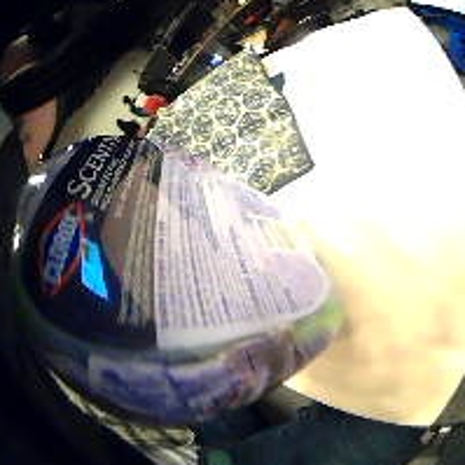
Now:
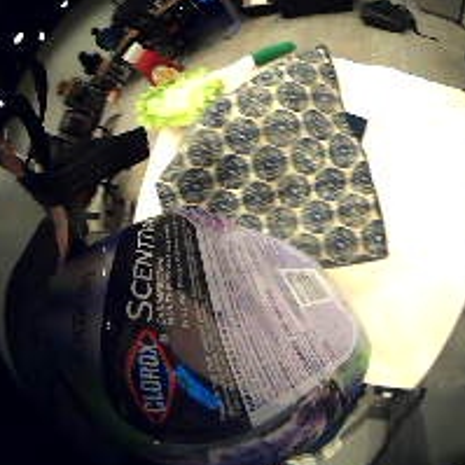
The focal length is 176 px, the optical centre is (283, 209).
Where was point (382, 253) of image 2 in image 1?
[303, 164]
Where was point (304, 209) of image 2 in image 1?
[233, 156]
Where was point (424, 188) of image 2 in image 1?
[344, 86]
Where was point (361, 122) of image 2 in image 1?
[280, 77]
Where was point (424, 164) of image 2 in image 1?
[340, 71]
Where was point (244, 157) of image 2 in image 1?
[186, 130]
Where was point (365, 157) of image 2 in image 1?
[283, 96]
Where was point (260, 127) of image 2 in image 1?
[194, 106]
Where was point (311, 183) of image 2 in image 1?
[235, 131]
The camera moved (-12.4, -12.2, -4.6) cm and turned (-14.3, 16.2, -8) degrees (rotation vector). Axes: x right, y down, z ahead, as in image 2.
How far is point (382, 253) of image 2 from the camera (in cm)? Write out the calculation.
Same point in image 1: (303, 164)
Lens distortion: too large to triangulate
Depth ≈ 17.8 cm
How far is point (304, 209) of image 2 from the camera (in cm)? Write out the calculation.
Same point in image 1: (233, 156)
Lens distortion: small
Without the rotation = (233, 156) rotated by (14.3, -16.2, 8) degrees = (175, 78)
Shift in y = 78 − 209 = -131 px
Pixels from centre = 78 − 209 = -131 px
Depth = (focal length × move down − pixels from centre × move ahead) / shift = (176 × (-12.2) − (-131) × (-4.6)) / (-131) = (-2147.2 − 602.6) / (-131) = -2749.8 / (-131) = 21.0 cm
